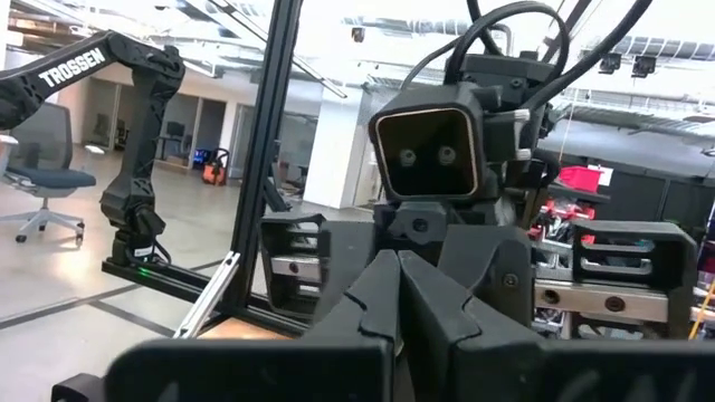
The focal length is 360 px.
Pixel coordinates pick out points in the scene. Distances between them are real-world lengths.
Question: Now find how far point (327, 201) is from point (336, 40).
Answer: 2.12 m

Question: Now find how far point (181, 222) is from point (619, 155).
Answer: 5.17 m

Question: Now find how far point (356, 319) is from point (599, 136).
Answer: 5.39 m

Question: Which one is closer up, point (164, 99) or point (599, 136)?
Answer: Point (164, 99)

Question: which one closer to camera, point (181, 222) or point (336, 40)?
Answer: Point (181, 222)

